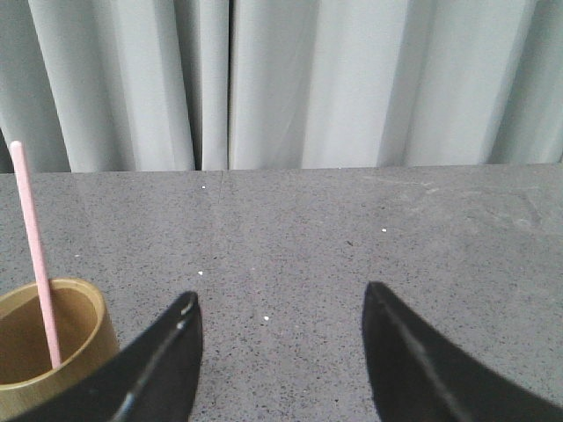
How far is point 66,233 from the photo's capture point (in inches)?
21.21

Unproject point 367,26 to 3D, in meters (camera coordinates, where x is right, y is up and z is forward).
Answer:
(0.118, 0.232, 0.582)

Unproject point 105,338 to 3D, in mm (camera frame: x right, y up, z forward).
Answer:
(-105, -83, 263)

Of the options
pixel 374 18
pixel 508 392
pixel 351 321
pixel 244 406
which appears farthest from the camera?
pixel 374 18

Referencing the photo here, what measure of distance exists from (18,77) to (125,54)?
0.160m

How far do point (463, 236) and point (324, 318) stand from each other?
22.4 cm

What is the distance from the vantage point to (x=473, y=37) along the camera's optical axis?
60.5 centimetres

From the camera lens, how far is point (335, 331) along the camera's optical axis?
414 millimetres

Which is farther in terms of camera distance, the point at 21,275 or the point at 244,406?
the point at 21,275

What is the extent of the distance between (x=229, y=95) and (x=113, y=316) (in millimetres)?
340

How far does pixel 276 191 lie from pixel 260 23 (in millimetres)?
224

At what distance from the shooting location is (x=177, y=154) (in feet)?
2.155

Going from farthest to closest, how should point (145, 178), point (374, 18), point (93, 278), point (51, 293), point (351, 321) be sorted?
point (145, 178), point (374, 18), point (93, 278), point (351, 321), point (51, 293)

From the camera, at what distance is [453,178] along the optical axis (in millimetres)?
652

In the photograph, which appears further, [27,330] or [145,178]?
[145,178]

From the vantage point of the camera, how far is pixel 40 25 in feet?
1.809

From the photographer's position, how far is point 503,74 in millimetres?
618

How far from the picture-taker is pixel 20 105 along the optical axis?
628mm

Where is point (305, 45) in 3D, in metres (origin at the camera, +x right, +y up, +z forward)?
(0.038, 0.220, 0.616)

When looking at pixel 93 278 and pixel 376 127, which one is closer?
pixel 93 278

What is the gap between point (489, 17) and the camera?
58.7 centimetres

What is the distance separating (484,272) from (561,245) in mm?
121

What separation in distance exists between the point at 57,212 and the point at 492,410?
1.993 feet
